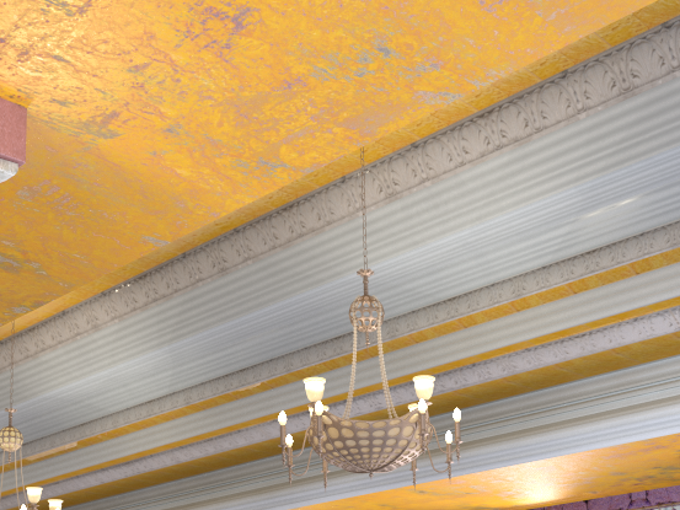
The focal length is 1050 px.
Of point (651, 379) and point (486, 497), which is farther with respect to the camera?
point (486, 497)

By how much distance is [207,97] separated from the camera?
9.49 feet

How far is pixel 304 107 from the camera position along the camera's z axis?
2.93 m

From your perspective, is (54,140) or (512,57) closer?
(512,57)

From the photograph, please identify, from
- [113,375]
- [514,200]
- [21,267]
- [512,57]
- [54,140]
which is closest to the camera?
[512,57]

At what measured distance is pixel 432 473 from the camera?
7.81 metres

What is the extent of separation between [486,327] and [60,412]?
195 inches

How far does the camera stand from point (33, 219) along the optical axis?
3.55m

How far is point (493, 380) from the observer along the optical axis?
7308mm

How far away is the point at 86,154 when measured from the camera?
316cm

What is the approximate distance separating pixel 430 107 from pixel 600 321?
3.89 metres

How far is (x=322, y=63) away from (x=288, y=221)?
4708 millimetres

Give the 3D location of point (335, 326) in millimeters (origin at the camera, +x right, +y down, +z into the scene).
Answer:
(-37, 519, 7835)

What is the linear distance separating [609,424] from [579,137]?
1.93 m

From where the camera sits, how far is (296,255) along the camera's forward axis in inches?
295

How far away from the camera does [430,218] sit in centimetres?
673

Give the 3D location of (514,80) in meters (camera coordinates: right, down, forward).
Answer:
(0.96, -0.92, 6.04)

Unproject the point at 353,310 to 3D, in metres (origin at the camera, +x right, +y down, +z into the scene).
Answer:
(0.07, 0.30, 5.87)

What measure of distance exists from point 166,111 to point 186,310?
5504 millimetres

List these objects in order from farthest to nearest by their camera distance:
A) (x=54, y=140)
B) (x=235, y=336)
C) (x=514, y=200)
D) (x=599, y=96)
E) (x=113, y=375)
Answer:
(x=113, y=375)
(x=235, y=336)
(x=514, y=200)
(x=599, y=96)
(x=54, y=140)

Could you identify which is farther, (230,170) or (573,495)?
(573,495)

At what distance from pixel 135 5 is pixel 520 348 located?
485cm

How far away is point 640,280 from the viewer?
20.6 feet
